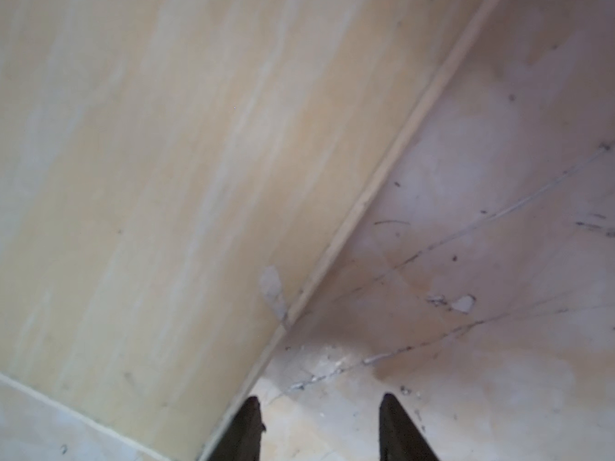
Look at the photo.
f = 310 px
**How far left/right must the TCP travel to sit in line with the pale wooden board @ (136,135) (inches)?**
2.0 inches left

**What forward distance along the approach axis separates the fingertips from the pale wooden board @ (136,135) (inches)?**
roughly 1.1 inches

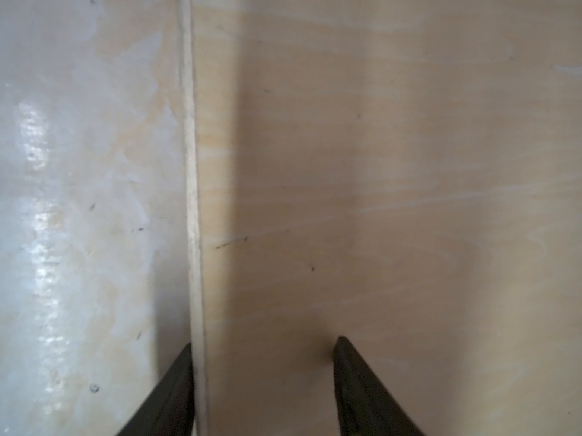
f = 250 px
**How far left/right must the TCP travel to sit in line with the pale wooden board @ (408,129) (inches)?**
2.2 inches right

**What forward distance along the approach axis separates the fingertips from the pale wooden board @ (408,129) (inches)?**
roughly 1.5 inches

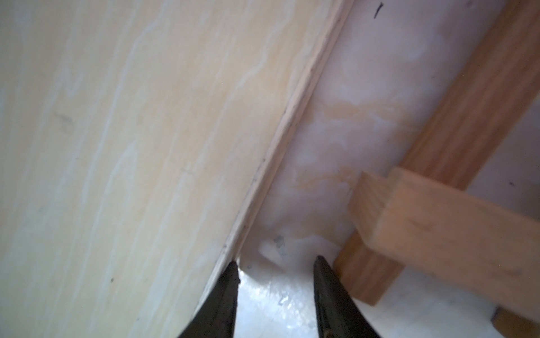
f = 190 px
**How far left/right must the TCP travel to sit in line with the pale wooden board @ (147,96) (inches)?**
2.5 inches left

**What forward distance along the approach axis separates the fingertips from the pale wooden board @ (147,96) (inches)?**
roughly 1.5 inches

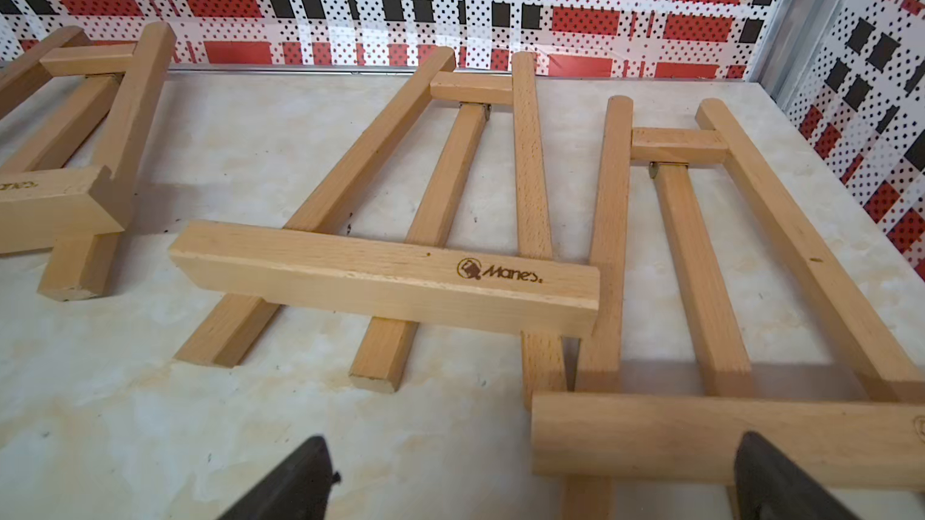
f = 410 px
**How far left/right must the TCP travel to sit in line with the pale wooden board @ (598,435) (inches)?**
1.0 inches right

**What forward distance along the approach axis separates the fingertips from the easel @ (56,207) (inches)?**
roughly 4.6 inches

